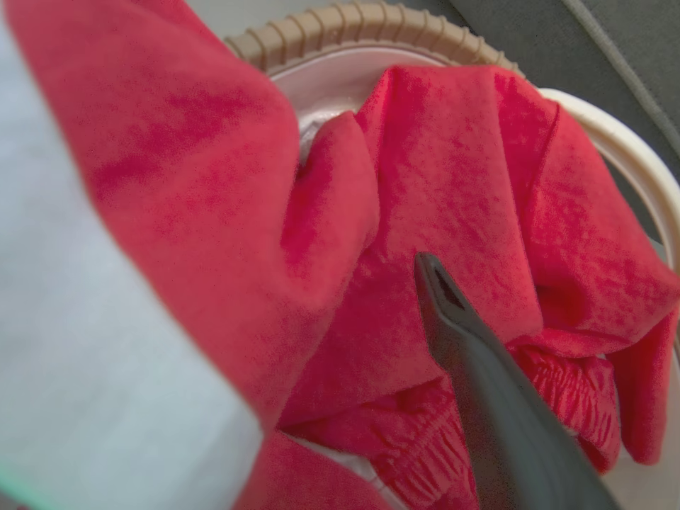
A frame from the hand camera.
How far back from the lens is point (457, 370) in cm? Approx. 7.5 cm
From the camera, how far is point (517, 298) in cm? Approx. 10.5 cm
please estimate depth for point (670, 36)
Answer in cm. Approx. 19.2 cm
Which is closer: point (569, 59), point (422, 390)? Point (422, 390)
